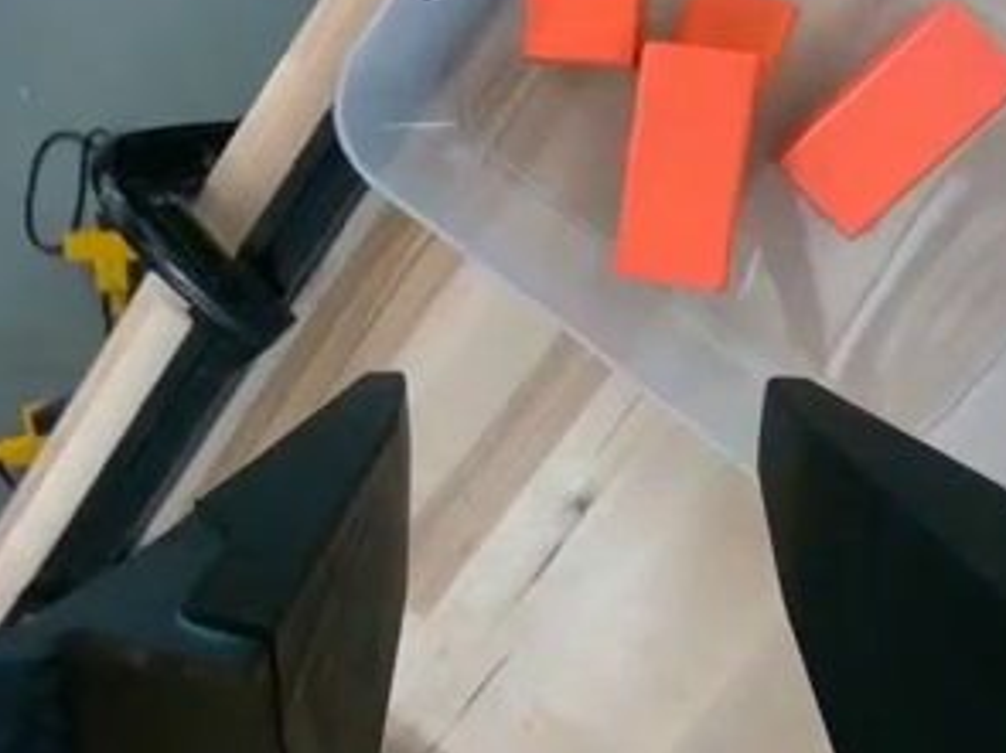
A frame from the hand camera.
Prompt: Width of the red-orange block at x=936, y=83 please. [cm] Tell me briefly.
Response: Just about 3.0 cm.

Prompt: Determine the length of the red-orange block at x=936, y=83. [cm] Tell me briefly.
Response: Estimated 6.0 cm.

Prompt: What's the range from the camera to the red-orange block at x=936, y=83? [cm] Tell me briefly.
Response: Maybe 28.2 cm.

